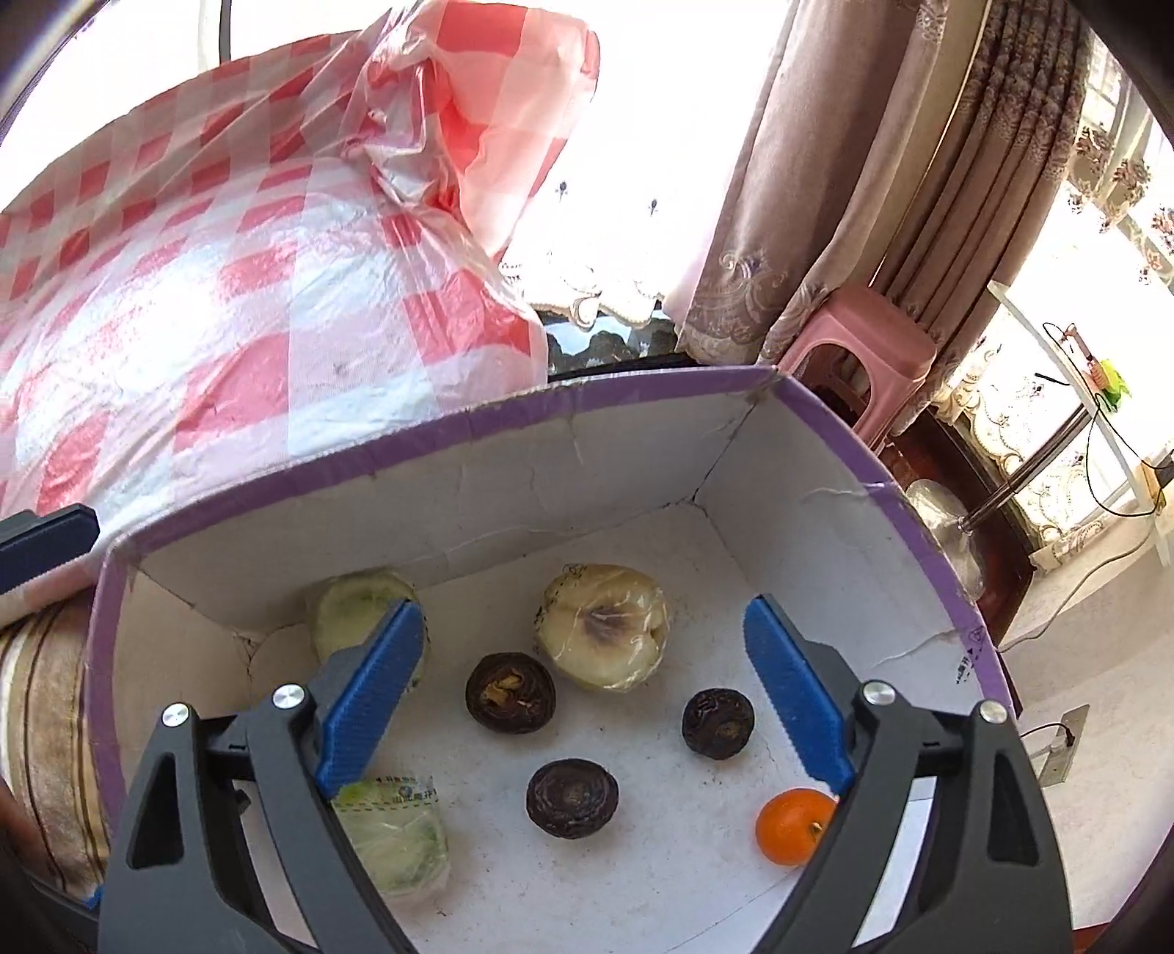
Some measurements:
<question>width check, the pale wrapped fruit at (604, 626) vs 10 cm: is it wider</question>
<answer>No</answer>
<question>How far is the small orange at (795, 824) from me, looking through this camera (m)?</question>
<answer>0.150 m</answer>
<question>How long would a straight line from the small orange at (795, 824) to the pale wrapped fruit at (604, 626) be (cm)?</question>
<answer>14.0 cm</answer>
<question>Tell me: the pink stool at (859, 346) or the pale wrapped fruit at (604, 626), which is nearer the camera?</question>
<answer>The pale wrapped fruit</answer>
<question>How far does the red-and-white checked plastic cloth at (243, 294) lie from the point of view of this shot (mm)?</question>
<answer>180 mm</answer>
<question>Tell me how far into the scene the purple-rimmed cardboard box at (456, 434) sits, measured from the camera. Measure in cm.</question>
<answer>15.3 cm</answer>
